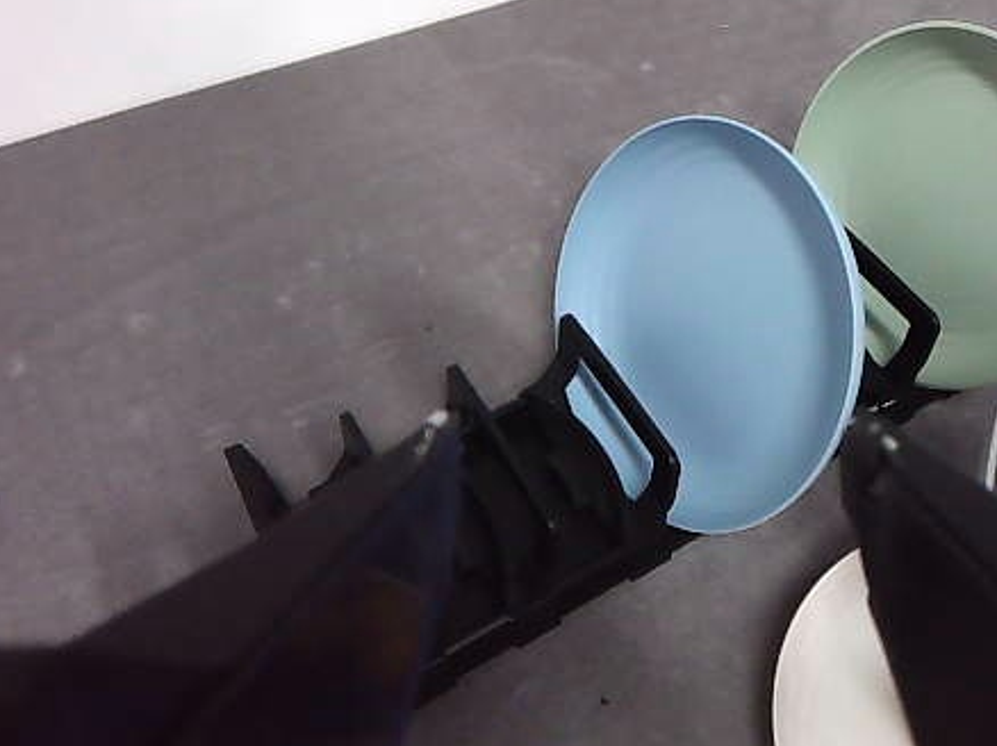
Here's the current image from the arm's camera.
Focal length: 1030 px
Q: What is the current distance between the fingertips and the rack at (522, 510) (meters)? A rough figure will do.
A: 0.41
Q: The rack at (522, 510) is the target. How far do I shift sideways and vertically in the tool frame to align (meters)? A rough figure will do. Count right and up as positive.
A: (-0.07, -0.24)
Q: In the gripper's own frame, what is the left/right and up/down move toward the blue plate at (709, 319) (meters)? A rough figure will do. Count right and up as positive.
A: (0.03, -0.15)
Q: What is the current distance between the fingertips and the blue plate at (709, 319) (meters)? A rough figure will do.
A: 0.40
